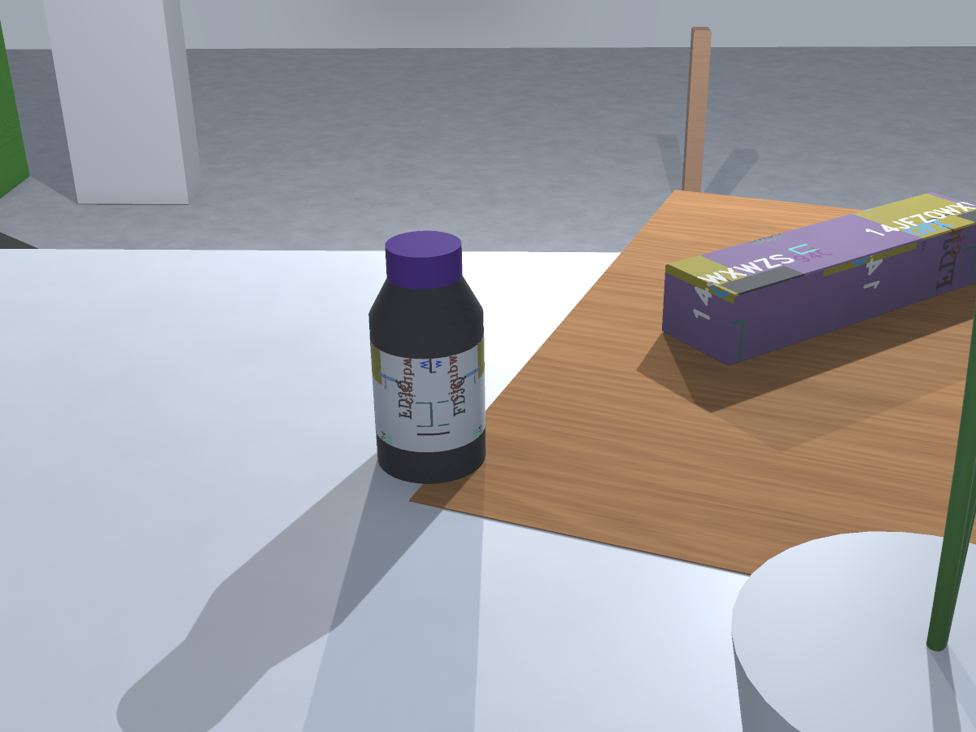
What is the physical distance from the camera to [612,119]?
3.857 m

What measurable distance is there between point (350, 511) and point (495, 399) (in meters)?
0.109

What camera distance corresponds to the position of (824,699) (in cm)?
25.5

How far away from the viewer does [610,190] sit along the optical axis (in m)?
3.201

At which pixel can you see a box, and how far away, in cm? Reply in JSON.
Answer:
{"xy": [819, 277], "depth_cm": 59.5}

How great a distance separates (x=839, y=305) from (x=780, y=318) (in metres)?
0.043

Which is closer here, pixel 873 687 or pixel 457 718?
pixel 873 687

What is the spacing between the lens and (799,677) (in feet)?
0.858

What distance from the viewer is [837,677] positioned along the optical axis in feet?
0.858

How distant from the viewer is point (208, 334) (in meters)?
0.626

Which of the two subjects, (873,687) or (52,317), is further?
(52,317)

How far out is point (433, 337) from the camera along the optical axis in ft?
1.512

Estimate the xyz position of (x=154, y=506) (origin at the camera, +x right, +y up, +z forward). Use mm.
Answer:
(-134, -56, 478)

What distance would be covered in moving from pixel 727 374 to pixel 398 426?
0.588 ft

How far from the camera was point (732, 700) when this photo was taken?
374 mm

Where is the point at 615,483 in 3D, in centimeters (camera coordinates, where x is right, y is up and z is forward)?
(5.2, -4.8, 48.8)

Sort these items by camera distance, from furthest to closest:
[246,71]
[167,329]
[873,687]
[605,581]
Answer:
1. [246,71]
2. [167,329]
3. [605,581]
4. [873,687]

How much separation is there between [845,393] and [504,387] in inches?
6.25
